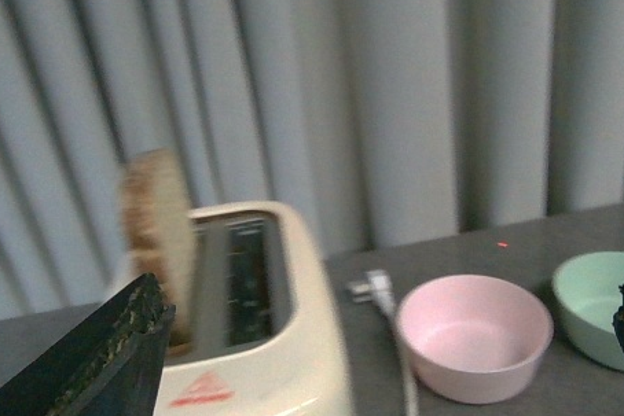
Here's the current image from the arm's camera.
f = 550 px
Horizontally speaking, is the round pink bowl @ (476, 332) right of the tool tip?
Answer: Yes
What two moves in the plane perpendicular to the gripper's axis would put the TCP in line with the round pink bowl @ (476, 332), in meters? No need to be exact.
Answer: Move the gripper 0.11 meters right and 0.29 meters down.
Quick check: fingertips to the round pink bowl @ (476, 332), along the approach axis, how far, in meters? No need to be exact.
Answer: About 0.26 meters, forward only.
